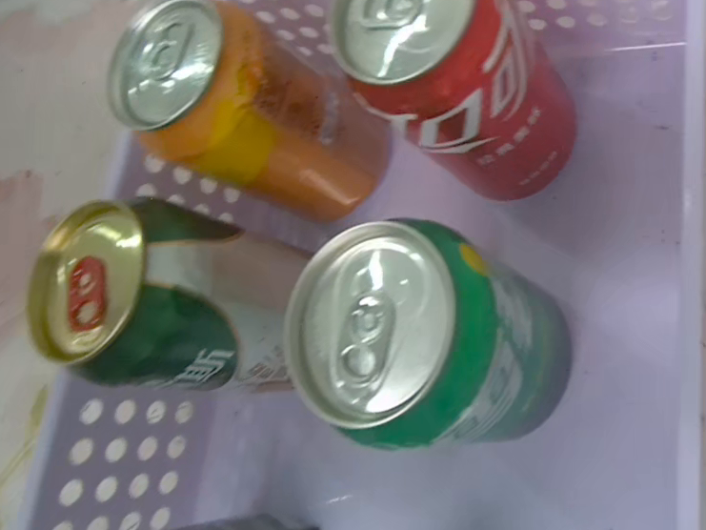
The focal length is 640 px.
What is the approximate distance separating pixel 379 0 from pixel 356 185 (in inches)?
4.64

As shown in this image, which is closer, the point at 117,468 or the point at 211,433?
the point at 117,468

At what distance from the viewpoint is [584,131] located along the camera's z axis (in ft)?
0.928

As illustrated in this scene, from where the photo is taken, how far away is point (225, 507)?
0.354 m

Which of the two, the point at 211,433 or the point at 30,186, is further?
the point at 30,186

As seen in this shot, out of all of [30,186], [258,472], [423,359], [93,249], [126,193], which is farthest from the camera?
[30,186]

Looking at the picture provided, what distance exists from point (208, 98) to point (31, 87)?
0.328 meters

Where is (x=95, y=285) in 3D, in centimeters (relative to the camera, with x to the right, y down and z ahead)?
(-8.4, 0.5, 25.8)

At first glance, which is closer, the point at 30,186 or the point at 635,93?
the point at 635,93

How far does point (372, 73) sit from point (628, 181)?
0.423 ft

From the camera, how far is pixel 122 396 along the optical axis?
32.8 cm

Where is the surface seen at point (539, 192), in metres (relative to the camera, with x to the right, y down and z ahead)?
(0.087, -0.032, 0.290)

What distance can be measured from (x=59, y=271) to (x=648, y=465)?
231 millimetres

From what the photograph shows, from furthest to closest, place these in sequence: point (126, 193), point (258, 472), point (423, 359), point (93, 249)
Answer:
point (258, 472), point (126, 193), point (93, 249), point (423, 359)

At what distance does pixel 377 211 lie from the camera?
341mm

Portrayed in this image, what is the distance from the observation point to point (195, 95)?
0.836 feet

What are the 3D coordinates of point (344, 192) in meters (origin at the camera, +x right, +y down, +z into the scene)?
(-0.002, -0.034, 0.326)

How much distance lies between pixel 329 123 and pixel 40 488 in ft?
0.574

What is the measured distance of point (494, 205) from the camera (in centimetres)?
30.3

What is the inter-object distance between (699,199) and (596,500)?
0.430ft

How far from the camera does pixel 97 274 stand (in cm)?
25.9

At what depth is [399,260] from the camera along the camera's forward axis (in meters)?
0.192

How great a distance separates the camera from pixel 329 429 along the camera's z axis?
0.330m
